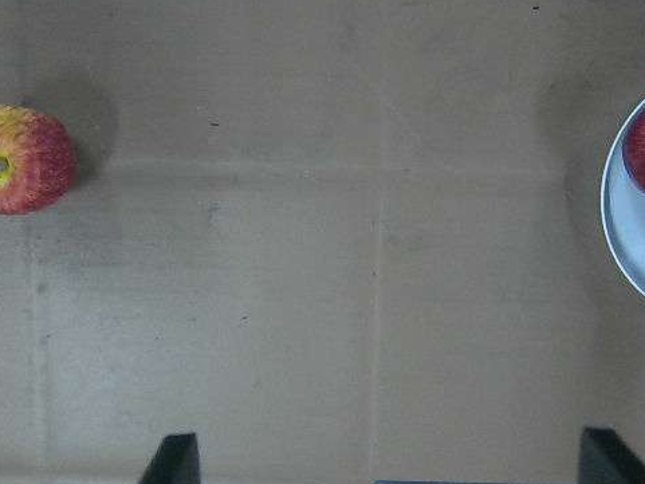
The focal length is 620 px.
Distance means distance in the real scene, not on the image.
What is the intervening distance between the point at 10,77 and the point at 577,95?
398 mm

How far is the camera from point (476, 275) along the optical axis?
0.449 m

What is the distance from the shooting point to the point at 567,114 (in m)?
0.430

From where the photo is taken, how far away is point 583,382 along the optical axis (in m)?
0.459

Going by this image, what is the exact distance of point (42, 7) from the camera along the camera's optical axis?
0.426 meters

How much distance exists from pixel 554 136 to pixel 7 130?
35.9 cm

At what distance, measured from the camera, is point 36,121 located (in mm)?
393

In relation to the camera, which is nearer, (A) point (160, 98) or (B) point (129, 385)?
(A) point (160, 98)

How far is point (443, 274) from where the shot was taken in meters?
0.450

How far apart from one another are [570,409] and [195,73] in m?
0.369

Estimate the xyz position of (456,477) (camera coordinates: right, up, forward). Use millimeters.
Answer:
(102, -179, 473)

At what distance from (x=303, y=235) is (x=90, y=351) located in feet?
0.587

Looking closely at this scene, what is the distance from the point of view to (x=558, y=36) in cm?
42.1

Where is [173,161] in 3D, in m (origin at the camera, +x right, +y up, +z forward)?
(-0.105, 0.057, 0.442)

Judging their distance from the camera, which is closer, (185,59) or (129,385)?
(185,59)

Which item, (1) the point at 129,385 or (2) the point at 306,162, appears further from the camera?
(1) the point at 129,385

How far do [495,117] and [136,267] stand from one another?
279mm

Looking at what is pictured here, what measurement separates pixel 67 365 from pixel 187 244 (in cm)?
12.7

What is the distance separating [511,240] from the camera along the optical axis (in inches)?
17.51

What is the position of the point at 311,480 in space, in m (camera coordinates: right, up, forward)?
(-0.008, -0.180, 0.477)

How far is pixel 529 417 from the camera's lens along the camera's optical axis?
465 millimetres
